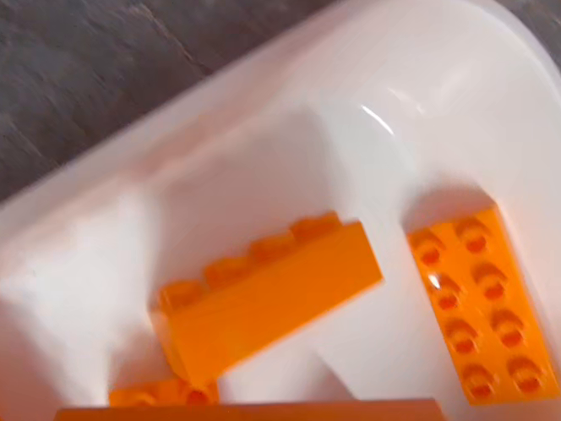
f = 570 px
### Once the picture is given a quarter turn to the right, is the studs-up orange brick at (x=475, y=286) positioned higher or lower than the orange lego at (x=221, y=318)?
lower

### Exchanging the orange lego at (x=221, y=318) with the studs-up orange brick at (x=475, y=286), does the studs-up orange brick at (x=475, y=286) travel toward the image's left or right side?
left

